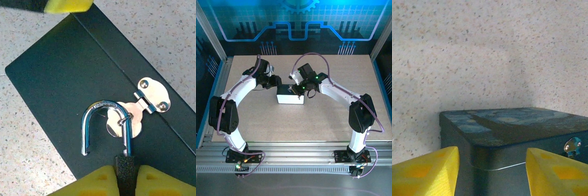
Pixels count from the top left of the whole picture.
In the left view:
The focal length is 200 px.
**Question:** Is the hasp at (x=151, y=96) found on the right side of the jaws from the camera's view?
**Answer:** Yes.

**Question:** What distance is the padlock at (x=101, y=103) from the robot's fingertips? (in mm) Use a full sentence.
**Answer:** The gap between the jaw tips and the padlock at (x=101, y=103) is about 40 millimetres.

